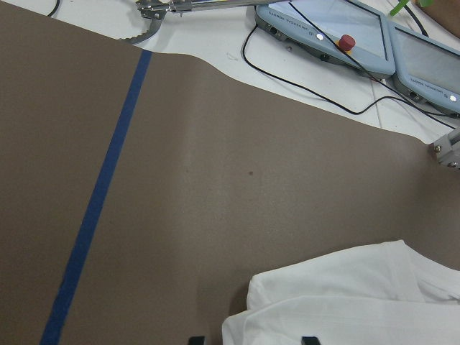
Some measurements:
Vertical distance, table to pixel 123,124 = 0 centimetres
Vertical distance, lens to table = 24 centimetres
